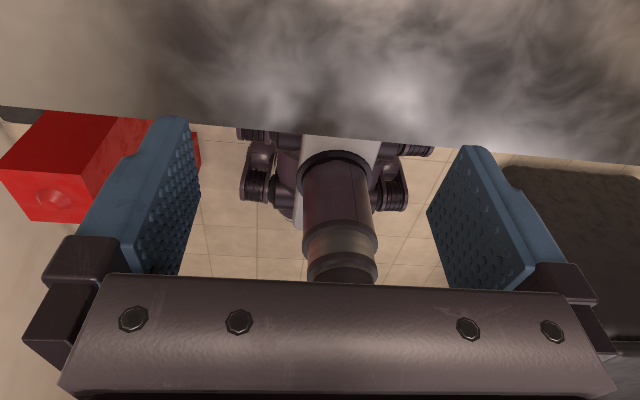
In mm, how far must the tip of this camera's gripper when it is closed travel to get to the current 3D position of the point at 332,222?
552

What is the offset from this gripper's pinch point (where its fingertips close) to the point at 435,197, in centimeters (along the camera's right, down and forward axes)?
(4.6, 1.0, 0.9)

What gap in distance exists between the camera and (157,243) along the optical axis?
0.301 ft

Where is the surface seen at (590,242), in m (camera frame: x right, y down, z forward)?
(1.048, 0.165, 1.323)

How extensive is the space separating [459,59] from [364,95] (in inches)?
3.97

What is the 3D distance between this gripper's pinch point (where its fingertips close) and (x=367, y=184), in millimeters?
763

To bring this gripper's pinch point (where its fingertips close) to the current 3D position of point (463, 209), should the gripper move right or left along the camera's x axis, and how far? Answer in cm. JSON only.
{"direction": "right", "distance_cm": 4.8}

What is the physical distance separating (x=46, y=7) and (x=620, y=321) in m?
1.547

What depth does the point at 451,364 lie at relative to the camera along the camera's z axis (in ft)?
0.199

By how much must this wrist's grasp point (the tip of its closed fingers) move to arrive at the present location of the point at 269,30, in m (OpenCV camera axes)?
(-0.049, -0.148, 0.190)

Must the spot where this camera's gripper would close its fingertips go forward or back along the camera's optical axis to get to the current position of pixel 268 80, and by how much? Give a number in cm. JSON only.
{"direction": "forward", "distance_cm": 22.7}

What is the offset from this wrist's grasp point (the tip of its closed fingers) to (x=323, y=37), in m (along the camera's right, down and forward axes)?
(0.002, -0.145, 0.196)

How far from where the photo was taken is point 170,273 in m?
0.103

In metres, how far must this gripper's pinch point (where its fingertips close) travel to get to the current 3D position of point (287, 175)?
0.809

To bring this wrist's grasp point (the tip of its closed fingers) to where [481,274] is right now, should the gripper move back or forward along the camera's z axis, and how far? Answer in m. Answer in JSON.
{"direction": "back", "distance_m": 0.026}

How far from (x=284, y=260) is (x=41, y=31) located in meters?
1.980

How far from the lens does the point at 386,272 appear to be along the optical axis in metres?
2.363

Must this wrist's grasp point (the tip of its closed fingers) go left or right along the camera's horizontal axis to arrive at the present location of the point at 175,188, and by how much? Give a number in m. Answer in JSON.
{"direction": "left", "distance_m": 0.045}

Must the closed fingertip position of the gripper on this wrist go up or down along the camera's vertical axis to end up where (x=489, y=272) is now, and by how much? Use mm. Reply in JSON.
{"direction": "down", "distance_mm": 32}

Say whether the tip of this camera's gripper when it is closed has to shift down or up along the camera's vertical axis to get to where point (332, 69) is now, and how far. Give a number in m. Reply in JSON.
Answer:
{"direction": "up", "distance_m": 0.123}
